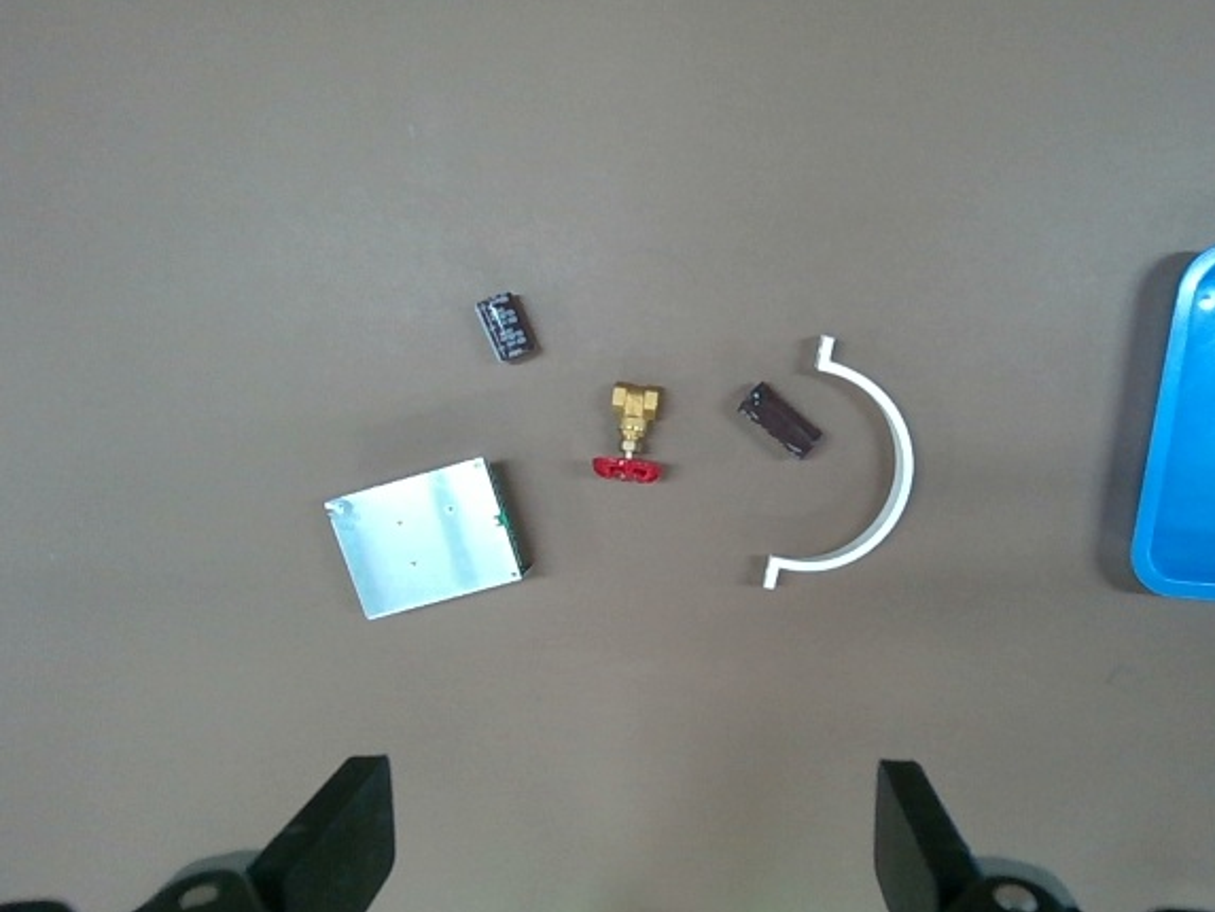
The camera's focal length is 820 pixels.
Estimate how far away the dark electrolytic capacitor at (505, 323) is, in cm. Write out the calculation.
Physical span ≈ 4.8 cm
Endpoints: (494, 298), (521, 358)
Span in pixels = sqrt((521 - 494)^2 + (358 - 298)^2) = 66 px
Distance = focal length * physical span / span in pixels = 820 * 4.8 / 66 = 59.6 cm
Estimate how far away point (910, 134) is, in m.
0.602
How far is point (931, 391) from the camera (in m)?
0.634
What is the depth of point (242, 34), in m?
0.602
